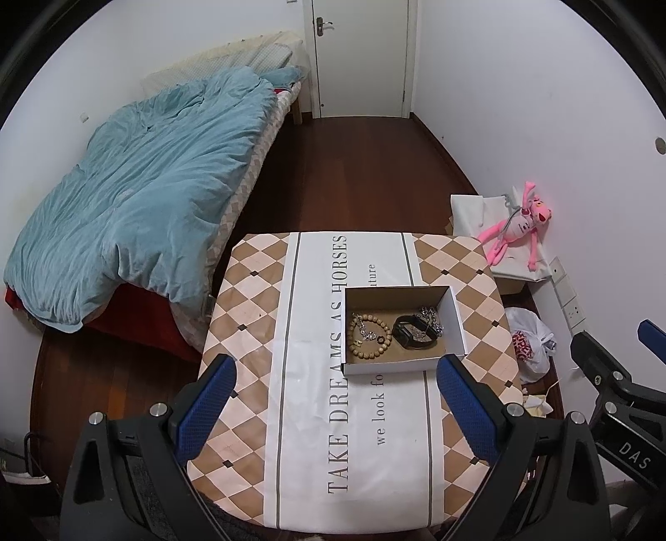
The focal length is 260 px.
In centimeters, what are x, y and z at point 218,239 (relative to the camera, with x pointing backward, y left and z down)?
(-58.6, 29.2, -10.8)

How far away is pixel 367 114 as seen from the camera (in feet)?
6.701

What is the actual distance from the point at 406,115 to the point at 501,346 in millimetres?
2425

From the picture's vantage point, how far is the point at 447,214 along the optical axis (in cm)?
124.1

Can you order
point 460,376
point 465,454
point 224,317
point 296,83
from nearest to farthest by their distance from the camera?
point 460,376 → point 465,454 → point 224,317 → point 296,83

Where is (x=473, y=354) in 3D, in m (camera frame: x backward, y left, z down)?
(-0.384, -0.238, 0.123)

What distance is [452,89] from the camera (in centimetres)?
116.1

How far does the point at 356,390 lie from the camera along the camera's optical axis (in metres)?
0.365

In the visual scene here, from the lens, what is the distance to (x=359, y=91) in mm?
1833

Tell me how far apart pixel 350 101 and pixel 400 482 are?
2556 millimetres

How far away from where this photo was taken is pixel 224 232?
607 mm

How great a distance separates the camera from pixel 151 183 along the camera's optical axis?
17.47 inches

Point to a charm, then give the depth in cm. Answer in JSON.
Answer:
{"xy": [369, 333], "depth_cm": 41.4}

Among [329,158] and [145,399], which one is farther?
[329,158]

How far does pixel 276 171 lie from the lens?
59.39 inches

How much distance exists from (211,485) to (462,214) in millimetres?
1145

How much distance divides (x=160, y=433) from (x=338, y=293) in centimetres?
41.5

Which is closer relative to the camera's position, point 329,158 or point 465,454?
point 465,454
